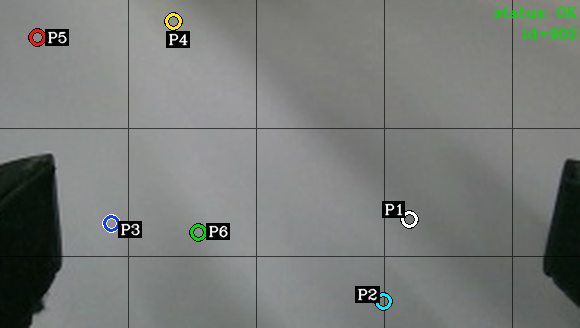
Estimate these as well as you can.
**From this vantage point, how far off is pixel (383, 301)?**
about 13.0 cm

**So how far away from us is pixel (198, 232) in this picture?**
about 14.2 cm

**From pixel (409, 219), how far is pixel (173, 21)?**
about 11.7 cm

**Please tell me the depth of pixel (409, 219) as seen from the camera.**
about 14.2 cm

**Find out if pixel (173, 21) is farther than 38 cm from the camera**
nope

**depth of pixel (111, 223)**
about 14.5 cm

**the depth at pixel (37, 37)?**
about 19.0 cm

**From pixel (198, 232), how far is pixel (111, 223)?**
about 2.7 cm

